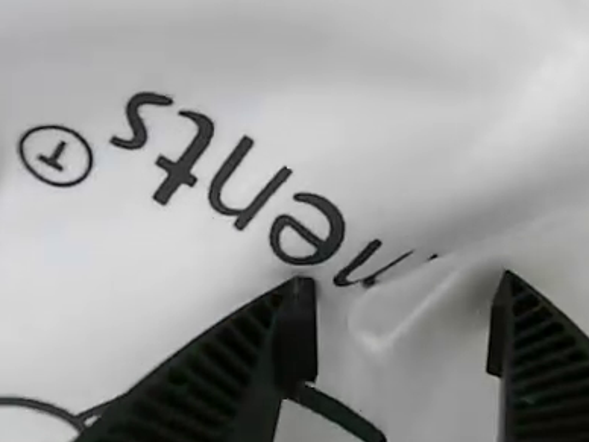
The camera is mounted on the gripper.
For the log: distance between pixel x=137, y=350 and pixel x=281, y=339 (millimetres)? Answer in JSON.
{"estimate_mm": 33}

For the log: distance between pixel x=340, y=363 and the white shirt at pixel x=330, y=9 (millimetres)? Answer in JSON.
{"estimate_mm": 70}

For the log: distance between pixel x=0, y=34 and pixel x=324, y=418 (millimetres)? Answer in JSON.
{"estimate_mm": 93}

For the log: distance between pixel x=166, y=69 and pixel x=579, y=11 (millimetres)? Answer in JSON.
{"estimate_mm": 72}

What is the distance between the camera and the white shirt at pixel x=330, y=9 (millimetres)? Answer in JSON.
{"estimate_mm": 114}

